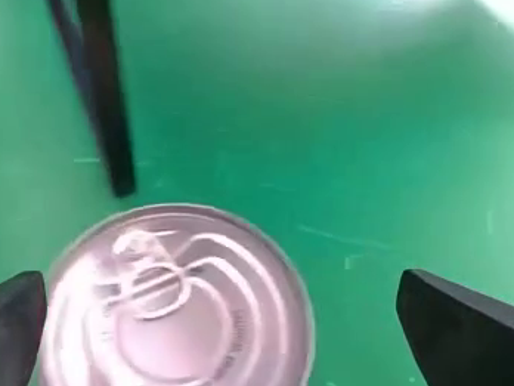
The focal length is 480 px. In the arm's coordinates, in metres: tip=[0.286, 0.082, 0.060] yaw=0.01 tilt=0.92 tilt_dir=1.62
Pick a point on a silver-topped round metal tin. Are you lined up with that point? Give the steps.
Silver-topped round metal tin: pixel (179, 334)
Spot straight below the gripper: (231, 370)
Error right in the picture ≈ -0.018 m
Error up in the picture ≈ 0.011 m
Picture right, in the arm's axes = (cos(yaw), sin(yaw)) = (cos(0.01), sin(0.01)) = (1.000, 0.010)
Picture up, in the arm's axes = (-sin(yaw), cos(yaw)) = (-0.010, 1.000)
Move = error right × picture right + error up × picture up = -0.018 × (1.000, 0.010) + 0.011 × (-0.010, 1.000) = (-0.018, 0.011) m
Target = tip + move = (0.286, 0.082) + (-0.018, 0.011) = (0.268, 0.093) m
Length of the move = √((-0.018)² + 0.011²) = 0.021 m
Lined up (within 0.02 m)? 0.021 ≥ 0.02, so no
